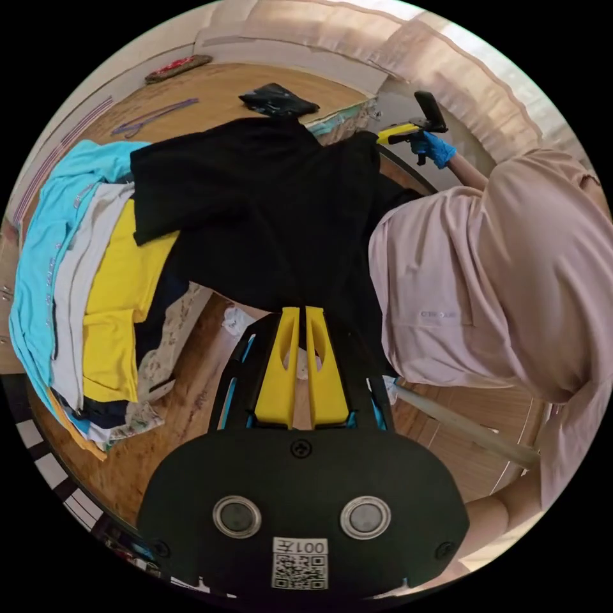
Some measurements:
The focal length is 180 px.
depth margin pixel <159, 352> over pixel <438, 415> - 13.7 cm.
pixel <191, 360> depth estimate - 81.7 cm.
distance from camera to pixel <278, 389> - 7.1 cm.
depth reading for pixel <216, 352> - 85.2 cm.
